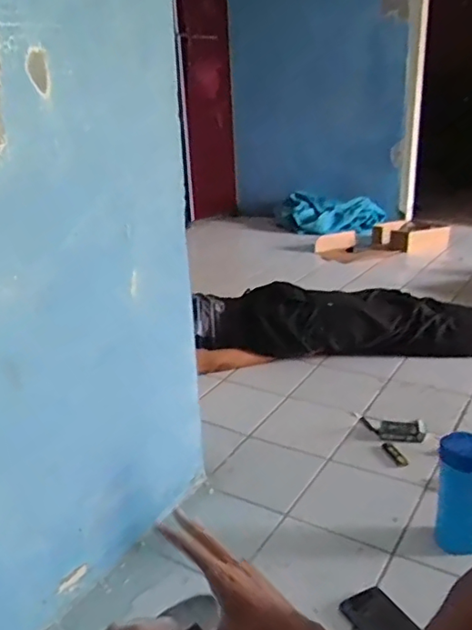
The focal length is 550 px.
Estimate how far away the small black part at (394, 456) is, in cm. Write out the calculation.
Edge pixels: (383, 442), (405, 467)
True size: about 7.0 cm
Size in pixels = sqrt((405 - 383)^2 + (467 - 442)^2) = 33 px
Depth = focal length * true size / size in pixels = 550 * 7.0 / 33 = 116.7 cm
